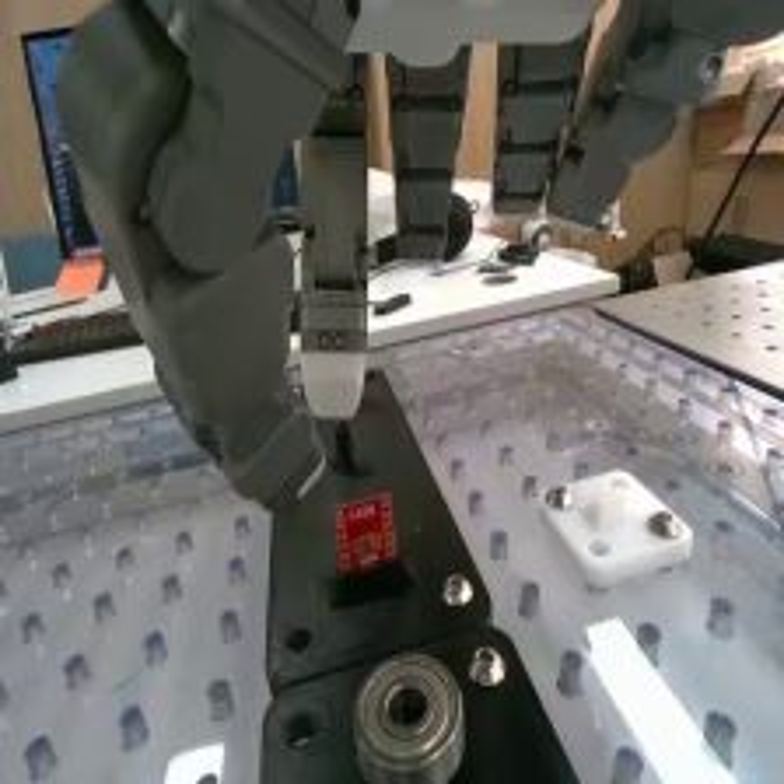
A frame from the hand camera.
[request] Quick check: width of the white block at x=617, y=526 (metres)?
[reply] My estimate is 0.038 metres.
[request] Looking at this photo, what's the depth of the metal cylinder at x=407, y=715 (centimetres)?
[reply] It's 10.8 centimetres away.
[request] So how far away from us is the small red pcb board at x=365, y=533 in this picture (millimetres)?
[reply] Its depth is about 156 millimetres.
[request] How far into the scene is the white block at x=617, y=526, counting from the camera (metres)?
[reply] That's 0.167 metres.
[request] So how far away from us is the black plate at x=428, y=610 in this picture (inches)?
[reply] 5.8 inches or so.
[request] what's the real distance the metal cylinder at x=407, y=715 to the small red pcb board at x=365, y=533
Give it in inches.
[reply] About 2.1 inches apart.
